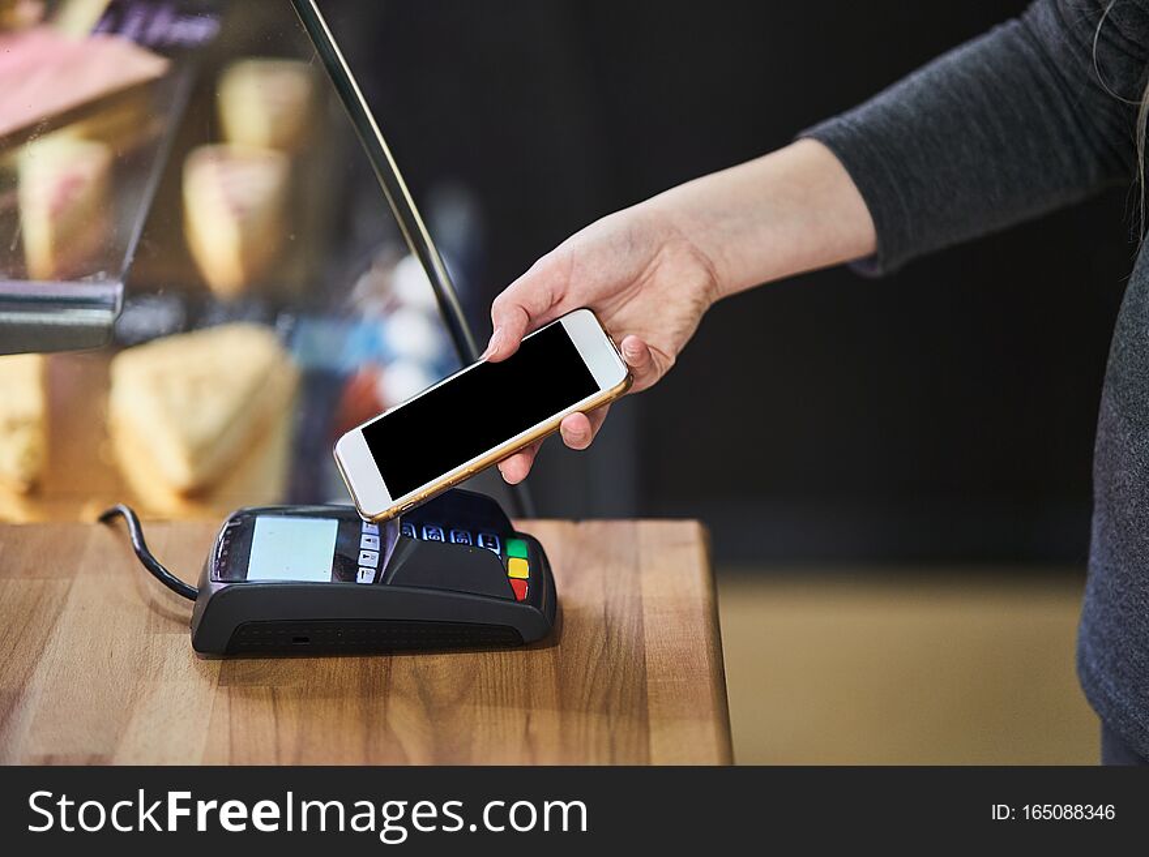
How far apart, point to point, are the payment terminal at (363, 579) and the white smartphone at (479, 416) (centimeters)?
9.1 centimeters
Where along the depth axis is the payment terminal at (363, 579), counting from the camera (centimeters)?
88.1 centimeters
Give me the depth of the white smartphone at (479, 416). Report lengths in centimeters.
90.6 centimeters
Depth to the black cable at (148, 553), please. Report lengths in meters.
0.944 meters
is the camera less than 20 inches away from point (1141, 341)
Nope
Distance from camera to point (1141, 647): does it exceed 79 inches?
Nope
